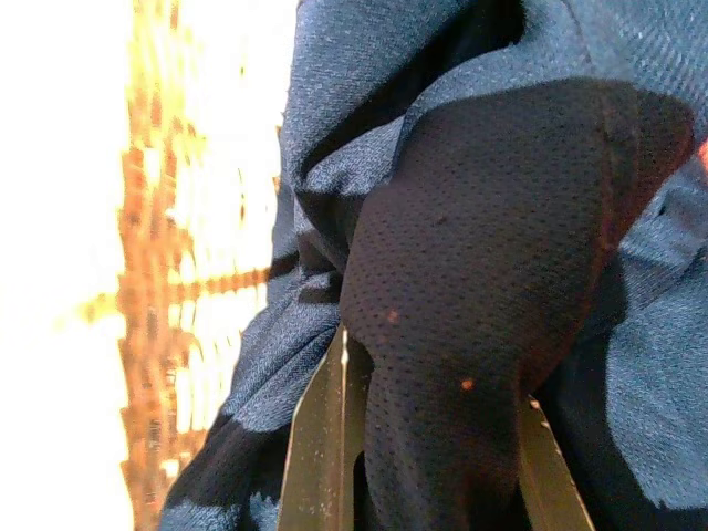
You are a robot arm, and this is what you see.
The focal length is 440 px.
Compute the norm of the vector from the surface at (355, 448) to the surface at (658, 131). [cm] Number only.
7.3
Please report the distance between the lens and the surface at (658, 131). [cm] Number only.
7.1
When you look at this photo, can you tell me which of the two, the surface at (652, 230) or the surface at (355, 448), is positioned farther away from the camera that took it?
surface at (652, 230)
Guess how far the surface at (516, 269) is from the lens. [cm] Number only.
6.9
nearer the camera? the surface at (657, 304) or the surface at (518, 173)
surface at (518, 173)
